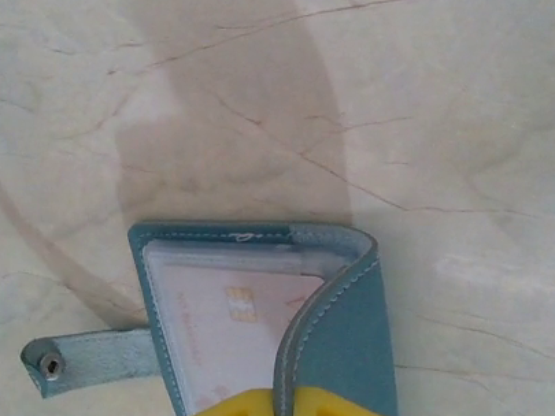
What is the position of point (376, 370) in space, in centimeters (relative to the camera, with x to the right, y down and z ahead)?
(2.7, 4.5, 14.8)

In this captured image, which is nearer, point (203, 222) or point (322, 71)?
point (322, 71)

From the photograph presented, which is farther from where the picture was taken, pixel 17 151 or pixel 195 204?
pixel 17 151

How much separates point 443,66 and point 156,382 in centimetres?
15.3

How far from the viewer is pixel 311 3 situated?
12.8 cm

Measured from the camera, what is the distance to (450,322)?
14.4cm

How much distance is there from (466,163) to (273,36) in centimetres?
5.6

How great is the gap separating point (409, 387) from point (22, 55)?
0.158m

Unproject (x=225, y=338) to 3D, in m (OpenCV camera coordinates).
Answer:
(-0.016, 0.040, 0.163)

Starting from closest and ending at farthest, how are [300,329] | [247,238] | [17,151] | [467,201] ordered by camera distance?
[300,329], [467,201], [247,238], [17,151]

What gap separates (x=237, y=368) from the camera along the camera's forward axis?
6.47 inches

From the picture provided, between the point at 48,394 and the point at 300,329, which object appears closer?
the point at 300,329

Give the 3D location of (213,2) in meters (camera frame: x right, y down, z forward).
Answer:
(-0.016, -0.053, 0.138)

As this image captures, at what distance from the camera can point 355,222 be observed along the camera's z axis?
14.4cm

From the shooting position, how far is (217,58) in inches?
5.65

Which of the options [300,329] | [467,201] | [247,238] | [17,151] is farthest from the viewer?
[17,151]

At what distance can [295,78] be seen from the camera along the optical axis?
0.137m

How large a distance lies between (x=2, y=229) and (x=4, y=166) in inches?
1.11

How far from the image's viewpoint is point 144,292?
0.174 m

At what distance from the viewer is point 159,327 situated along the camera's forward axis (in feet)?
0.573

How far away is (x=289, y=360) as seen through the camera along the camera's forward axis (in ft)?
0.309

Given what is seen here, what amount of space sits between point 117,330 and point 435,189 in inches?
4.93

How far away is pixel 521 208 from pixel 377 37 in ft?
0.171
